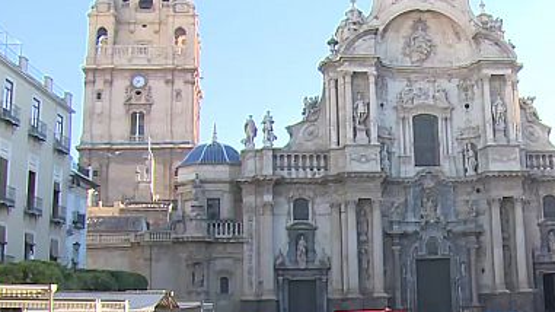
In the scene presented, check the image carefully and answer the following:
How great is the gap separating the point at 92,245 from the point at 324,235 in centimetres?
1252

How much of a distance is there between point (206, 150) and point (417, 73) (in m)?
13.2

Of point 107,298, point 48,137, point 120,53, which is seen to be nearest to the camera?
point 107,298

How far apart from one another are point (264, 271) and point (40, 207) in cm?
1305

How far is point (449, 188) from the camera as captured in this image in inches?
1881

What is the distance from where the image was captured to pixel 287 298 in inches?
1847

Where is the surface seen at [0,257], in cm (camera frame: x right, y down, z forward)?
(-1049, 382, 3453)

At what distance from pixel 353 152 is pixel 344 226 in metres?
3.95

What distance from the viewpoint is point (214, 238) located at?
4721 cm

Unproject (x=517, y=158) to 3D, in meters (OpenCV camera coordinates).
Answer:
(13.05, 0.14, 46.95)

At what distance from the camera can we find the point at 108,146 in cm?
6816

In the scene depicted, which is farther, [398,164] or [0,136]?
[398,164]

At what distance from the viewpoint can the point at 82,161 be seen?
223 feet

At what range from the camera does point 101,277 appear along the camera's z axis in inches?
1442

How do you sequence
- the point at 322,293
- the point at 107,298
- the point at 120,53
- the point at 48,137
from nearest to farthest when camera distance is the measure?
the point at 107,298
the point at 48,137
the point at 322,293
the point at 120,53

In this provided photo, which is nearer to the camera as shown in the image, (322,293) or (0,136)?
(0,136)

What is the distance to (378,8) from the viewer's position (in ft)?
163

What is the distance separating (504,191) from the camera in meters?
46.6

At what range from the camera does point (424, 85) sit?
161 ft

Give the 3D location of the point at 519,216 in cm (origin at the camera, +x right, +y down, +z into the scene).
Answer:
(1295, 325, 4649)

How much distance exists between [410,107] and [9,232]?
75.5ft

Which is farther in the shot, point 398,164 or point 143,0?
point 143,0

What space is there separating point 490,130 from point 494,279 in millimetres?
8025
